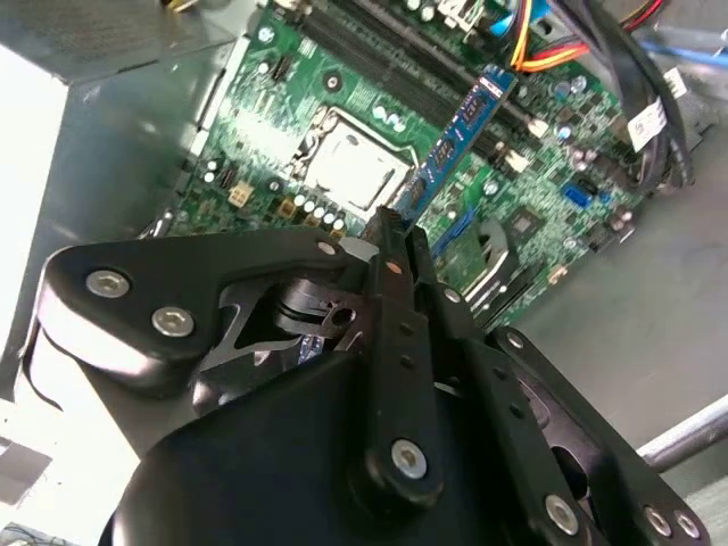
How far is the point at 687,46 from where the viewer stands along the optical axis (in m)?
0.166

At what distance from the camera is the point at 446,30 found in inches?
9.22

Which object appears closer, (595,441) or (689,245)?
(595,441)

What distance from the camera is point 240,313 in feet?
0.328

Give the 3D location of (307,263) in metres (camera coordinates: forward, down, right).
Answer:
(0.109, -0.001, -0.013)

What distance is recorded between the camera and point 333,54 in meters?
0.246

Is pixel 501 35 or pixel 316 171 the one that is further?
pixel 316 171

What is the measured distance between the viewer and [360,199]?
286 millimetres

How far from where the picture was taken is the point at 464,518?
0.222 feet

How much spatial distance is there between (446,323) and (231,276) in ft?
0.180

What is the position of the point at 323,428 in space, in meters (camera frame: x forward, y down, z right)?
(0.072, 0.025, -0.006)

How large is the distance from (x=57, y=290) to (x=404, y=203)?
0.121 m

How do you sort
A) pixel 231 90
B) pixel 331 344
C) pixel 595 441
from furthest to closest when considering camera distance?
pixel 231 90 > pixel 331 344 > pixel 595 441

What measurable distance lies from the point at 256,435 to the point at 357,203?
0.761 ft

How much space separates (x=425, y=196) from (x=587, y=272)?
181 millimetres

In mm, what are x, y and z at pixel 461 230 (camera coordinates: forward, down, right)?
(280, -24, 61)

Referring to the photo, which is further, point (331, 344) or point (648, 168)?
point (648, 168)

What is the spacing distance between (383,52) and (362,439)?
0.741ft

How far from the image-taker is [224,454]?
0.060 metres

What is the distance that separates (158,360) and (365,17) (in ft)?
0.717

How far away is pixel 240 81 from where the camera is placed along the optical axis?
0.260 metres

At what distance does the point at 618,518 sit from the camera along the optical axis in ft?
0.271

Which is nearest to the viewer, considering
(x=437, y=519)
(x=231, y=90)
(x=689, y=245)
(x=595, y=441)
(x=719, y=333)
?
(x=437, y=519)
